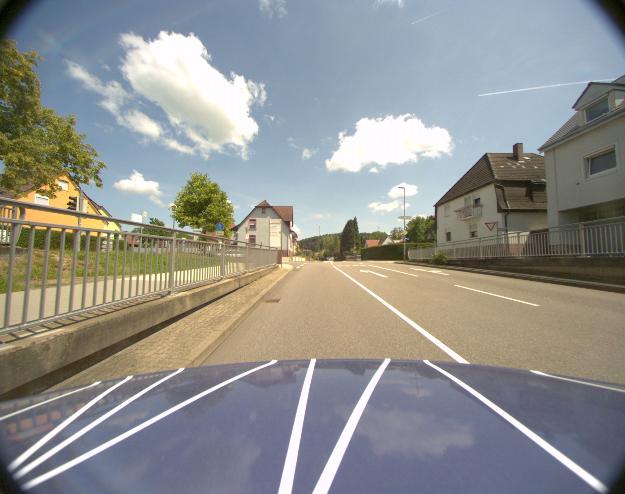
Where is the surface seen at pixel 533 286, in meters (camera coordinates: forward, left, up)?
(8.62, -8.64, -1.46)

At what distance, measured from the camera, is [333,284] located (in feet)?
34.6

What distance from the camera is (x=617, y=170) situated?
37.8 ft

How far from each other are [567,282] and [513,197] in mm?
13230

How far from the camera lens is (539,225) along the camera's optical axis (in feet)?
60.0

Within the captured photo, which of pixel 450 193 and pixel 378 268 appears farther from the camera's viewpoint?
pixel 450 193

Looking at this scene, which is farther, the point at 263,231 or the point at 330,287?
the point at 263,231

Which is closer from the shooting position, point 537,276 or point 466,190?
point 537,276

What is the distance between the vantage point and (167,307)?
13.1 ft

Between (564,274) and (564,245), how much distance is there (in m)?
8.38

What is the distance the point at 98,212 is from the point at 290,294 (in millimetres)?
33940

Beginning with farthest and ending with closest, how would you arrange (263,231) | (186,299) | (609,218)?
1. (263,231)
2. (609,218)
3. (186,299)

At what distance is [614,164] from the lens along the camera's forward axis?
38.0ft

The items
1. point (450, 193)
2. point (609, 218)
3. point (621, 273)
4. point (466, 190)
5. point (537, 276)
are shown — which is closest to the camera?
point (621, 273)

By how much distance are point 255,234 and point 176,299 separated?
3472 cm

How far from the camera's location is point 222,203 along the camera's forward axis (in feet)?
69.7

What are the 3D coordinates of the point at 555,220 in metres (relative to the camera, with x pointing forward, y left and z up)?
(14.37, -15.82, 1.89)

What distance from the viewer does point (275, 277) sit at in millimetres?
11852

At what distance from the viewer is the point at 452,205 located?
2432cm

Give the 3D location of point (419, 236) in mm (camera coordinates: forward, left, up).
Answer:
(38406, -18598, 2209)

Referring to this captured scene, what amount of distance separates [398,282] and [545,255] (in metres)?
6.23

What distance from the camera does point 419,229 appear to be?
39154 mm

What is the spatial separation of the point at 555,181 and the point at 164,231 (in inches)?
2666
